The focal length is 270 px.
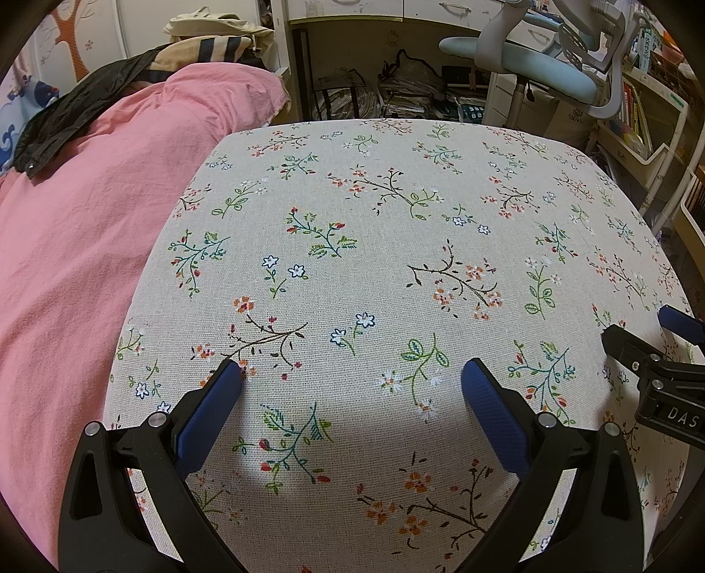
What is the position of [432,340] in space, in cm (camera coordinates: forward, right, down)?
(12.2, 3.9, 2.6)

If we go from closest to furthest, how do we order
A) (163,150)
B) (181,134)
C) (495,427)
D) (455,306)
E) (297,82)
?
(495,427) → (455,306) → (163,150) → (181,134) → (297,82)

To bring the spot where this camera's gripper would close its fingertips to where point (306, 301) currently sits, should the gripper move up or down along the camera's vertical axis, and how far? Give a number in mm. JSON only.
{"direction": "up", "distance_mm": 27}

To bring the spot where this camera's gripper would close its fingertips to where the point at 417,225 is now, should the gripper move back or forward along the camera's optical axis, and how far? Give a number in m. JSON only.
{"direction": "forward", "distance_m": 0.035}

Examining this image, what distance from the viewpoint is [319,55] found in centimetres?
107.4

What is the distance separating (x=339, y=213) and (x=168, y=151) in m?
0.212

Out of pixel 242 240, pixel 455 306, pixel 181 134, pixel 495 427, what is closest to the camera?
pixel 495 427

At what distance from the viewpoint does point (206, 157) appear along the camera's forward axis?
8.97 inches

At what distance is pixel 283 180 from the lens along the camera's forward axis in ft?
0.638

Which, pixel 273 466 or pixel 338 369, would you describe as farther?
pixel 338 369

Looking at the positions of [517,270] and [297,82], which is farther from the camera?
[297,82]

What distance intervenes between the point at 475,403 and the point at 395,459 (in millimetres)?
39

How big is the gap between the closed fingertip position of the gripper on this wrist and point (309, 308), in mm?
31

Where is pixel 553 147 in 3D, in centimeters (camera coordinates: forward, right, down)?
(24.5, 26.4, -18.1)

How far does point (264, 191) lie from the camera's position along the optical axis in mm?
187

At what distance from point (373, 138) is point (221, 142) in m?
0.166

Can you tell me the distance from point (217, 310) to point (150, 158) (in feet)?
0.670

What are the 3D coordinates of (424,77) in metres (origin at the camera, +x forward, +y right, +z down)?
(1.105, 0.401, -1.125)

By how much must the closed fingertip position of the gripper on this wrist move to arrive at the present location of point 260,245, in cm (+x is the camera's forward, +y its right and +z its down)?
(2.6, -5.4, -5.9)

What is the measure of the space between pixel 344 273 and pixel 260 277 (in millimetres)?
46

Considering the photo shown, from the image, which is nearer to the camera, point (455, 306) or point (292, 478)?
point (292, 478)

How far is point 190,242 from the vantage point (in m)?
0.159

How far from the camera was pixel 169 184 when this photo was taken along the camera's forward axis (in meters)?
0.202

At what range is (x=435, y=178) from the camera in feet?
0.643

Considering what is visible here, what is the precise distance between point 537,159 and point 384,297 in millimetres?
261

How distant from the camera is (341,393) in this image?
10.9 cm

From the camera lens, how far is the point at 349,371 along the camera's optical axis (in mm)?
114
